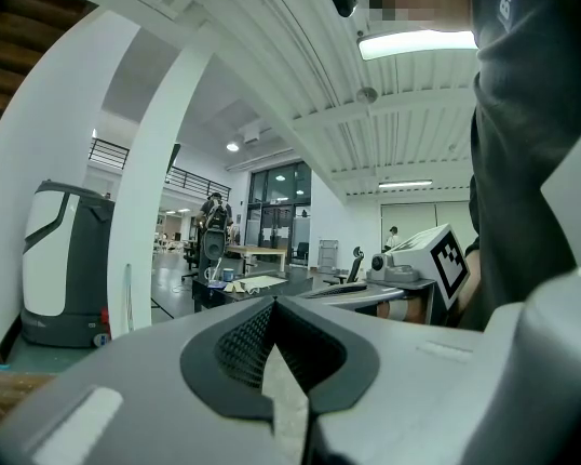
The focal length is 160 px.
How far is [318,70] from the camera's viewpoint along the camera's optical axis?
3.901 ft

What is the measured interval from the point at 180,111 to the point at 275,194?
5.535m

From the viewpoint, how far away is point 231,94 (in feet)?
11.669

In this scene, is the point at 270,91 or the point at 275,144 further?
the point at 275,144

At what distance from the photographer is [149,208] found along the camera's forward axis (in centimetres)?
60.0

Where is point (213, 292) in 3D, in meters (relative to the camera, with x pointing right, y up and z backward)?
(-0.449, -0.365, -0.878)

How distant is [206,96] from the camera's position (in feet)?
11.433

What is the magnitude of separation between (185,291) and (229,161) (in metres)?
6.573

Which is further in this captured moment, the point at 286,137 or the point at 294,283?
the point at 286,137

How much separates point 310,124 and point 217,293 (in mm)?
2142

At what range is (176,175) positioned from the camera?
17.263 feet

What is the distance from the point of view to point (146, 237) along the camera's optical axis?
1.952ft

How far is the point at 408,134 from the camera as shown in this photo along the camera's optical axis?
200.3cm

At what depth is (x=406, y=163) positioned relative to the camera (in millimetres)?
2864

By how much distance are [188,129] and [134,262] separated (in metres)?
6.698

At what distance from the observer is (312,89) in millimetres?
1444

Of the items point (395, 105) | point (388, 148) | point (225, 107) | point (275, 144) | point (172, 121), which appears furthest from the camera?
point (275, 144)

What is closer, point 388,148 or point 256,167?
point 388,148

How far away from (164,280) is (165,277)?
0.225 m

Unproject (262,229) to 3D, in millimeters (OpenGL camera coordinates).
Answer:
(-1066, 101, -6248)

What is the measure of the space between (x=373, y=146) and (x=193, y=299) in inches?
122.30

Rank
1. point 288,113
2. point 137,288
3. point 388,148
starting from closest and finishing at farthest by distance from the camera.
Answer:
point 137,288 < point 288,113 < point 388,148

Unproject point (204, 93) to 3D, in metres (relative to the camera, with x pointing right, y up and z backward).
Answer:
(-2.425, 4.039, -3.351)
